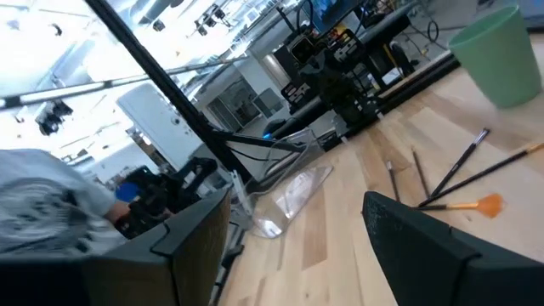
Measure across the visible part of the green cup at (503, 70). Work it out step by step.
Physical size ≈ 13.7 cm
Endpoints: (480, 19), (518, 104)
Size in the image = √((518 - 480)² + (104 - 19)²) = 93 px
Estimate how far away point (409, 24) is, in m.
1.047
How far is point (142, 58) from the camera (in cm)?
72.5
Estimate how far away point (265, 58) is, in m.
4.870
